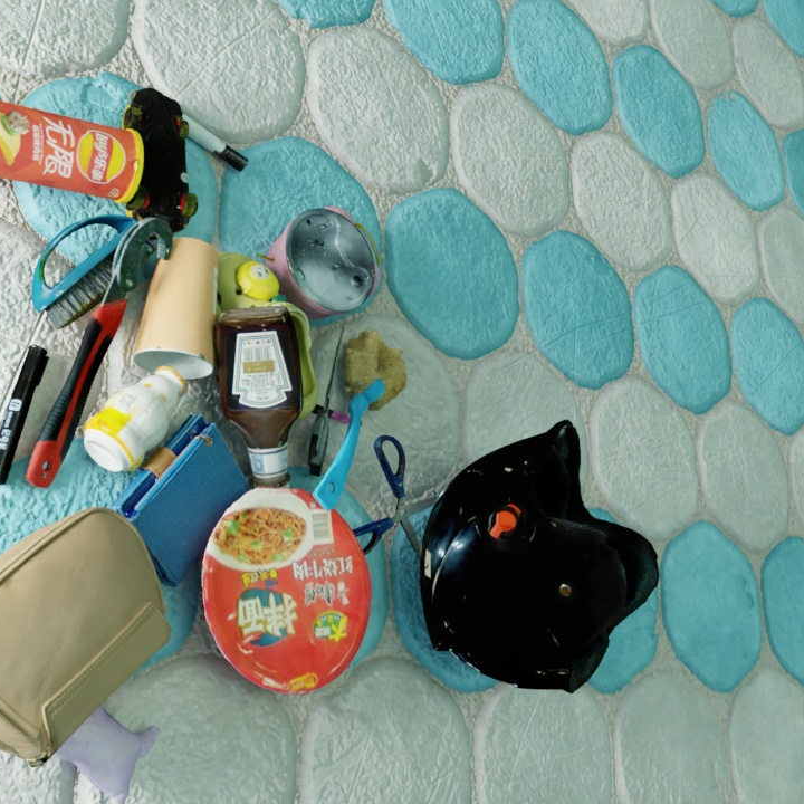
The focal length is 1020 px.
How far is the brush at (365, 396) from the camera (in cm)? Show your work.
Opposite edges: (373, 330), (331, 508)
True span across the view ~ 19.2 cm
Span in pixels = sqrt((373 - 331)**2 + (508 - 330)**2) = 183 px
Distance = focal length * true span / span in pixels = 1020 * 19.2 / 183 = 107.0 cm
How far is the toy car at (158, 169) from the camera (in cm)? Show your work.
Opposite edges: (166, 96), (171, 231)
True span across the view ~ 13.7 cm
Span in pixels = sqrt((171 - 166)**2 + (231 - 96)**2) = 135 px
Distance = focal length * true span / span in pixels = 1020 * 13.7 / 135 = 103.5 cm
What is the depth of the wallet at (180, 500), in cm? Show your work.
Opposite edges: (200, 415), (168, 585)
True span across the view ~ 16.2 cm
Span in pixels = sqrt((200 - 168)**2 + (585 - 415)**2) = 173 px
Distance = focal length * true span / span in pixels = 1020 * 16.2 / 173 = 95.5 cm
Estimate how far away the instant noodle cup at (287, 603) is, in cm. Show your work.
Opposite edges: (286, 488), (287, 694)
True span across the view ~ 19.8 cm
Span in pixels = sqrt((287 - 286)**2 + (694 - 488)**2) = 206 px
Distance = focal length * true span / span in pixels = 1020 * 19.8 / 206 = 98.0 cm
